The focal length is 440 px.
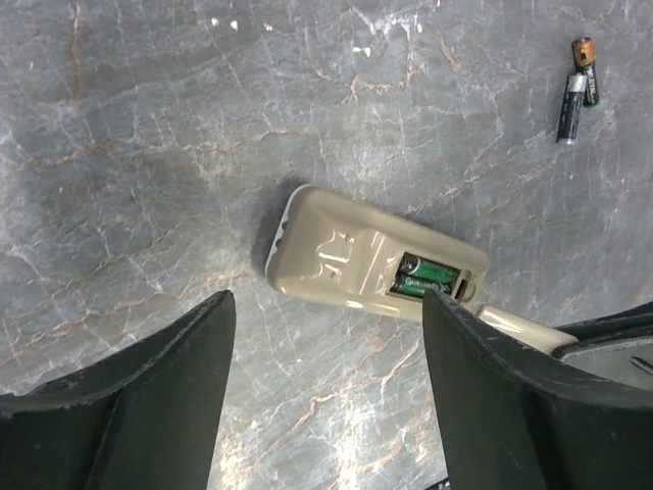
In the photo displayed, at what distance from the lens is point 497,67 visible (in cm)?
23.6

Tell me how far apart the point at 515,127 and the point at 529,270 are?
10.4 centimetres

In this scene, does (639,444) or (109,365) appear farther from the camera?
(109,365)

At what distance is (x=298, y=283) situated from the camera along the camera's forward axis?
18.8 cm

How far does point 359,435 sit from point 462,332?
18.4 cm

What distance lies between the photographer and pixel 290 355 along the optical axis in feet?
0.721

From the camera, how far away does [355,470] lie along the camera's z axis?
0.270m

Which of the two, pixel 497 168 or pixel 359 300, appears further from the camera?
pixel 497 168

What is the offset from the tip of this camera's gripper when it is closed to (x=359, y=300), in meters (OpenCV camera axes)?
(0.015, 0.007, 0.057)

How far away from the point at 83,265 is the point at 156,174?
0.042 meters

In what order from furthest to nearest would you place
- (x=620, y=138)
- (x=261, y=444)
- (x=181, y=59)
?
(x=620, y=138), (x=261, y=444), (x=181, y=59)

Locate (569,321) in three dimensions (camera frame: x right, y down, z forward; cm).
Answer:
(19.9, 6.2, 35.6)

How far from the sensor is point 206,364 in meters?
0.114

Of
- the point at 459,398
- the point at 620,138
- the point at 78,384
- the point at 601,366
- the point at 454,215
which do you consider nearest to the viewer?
the point at 78,384

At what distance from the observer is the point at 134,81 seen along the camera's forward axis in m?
0.152

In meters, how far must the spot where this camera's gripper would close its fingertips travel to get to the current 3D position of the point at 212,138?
0.078

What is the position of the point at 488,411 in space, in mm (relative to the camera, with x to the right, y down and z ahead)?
(32, 33, 85)

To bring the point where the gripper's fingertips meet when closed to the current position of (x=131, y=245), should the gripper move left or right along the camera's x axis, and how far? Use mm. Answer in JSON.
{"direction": "left", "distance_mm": 74}

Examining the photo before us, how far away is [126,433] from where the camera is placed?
0.071 m

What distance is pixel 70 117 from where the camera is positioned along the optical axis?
146mm

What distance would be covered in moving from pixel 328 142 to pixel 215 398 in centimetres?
11.9

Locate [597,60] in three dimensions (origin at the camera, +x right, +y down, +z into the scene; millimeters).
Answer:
(174, -118, 278)

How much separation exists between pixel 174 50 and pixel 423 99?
11.9 cm

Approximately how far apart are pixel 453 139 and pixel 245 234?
12.3 centimetres

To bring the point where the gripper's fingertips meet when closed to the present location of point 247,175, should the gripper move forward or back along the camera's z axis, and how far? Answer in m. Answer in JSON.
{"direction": "forward", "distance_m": 0.033}

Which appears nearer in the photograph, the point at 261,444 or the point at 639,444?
the point at 639,444

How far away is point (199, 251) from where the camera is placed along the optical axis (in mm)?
181
